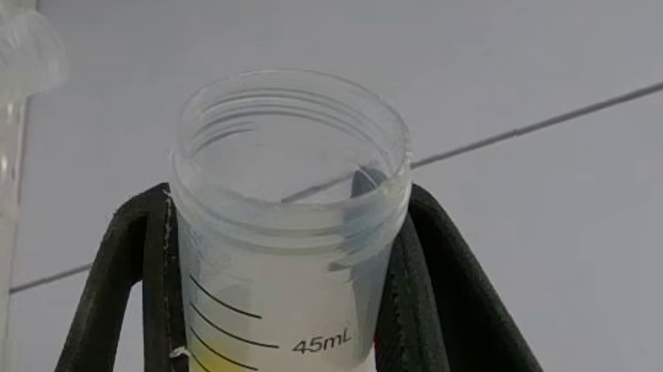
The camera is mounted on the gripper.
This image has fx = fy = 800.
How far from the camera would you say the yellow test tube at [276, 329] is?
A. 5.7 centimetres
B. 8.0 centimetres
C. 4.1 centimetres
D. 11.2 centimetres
D
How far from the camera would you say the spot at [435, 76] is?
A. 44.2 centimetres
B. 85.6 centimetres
A
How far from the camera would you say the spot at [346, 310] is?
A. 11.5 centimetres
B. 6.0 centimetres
A
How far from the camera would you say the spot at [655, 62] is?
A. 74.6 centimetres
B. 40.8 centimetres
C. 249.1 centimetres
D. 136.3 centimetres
B
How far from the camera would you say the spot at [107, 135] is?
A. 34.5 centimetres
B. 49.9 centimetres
B
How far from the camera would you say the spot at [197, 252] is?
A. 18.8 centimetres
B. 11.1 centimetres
B
